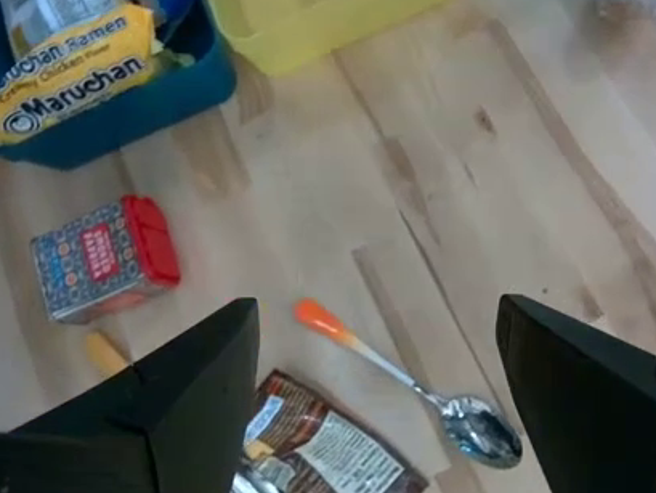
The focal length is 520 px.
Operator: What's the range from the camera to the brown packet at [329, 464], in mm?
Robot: Roughly 340 millimeters.
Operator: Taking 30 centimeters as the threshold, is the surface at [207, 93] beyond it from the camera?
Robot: Yes.
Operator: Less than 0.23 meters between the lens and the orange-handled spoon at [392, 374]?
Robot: No.
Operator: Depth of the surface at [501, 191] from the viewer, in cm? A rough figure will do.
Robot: Roughly 36 centimeters.
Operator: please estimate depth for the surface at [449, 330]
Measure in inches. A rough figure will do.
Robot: Roughly 14 inches.
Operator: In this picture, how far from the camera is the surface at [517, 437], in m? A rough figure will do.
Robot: Roughly 0.31 meters.
